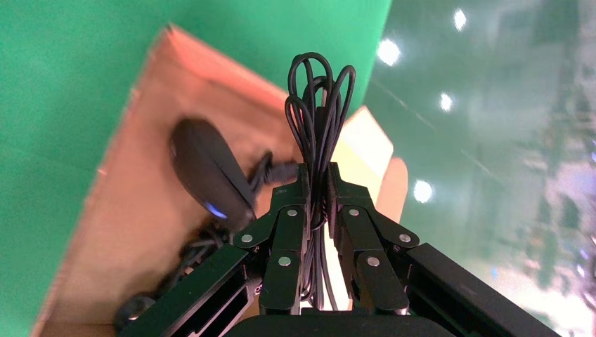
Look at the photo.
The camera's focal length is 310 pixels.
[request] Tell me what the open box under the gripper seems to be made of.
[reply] It seems to be made of brown cardboard.
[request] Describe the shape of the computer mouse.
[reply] It is a rounded, elongated oval.
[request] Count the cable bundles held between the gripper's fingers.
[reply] There is one cable bundle held between the fingers.
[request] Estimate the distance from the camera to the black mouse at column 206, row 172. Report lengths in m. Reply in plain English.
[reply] Close to 0.244 m.
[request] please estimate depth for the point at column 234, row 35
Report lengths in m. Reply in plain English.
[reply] Looks like 0.295 m.
